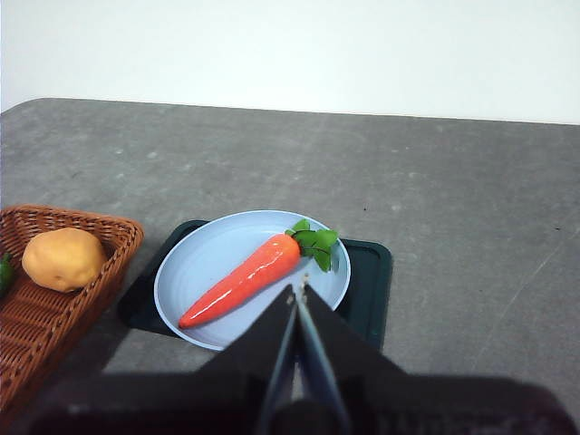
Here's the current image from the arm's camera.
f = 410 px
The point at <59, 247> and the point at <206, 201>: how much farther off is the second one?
About 16.8cm.

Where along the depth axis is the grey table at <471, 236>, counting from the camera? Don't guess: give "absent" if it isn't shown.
The depth is 48.1cm.

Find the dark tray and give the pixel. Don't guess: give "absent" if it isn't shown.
<369, 276>

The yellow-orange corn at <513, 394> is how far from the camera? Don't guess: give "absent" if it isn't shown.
absent

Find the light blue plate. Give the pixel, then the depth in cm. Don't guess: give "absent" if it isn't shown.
<192, 259>, 45.1cm

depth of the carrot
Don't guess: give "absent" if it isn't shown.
The depth is 40.0cm.

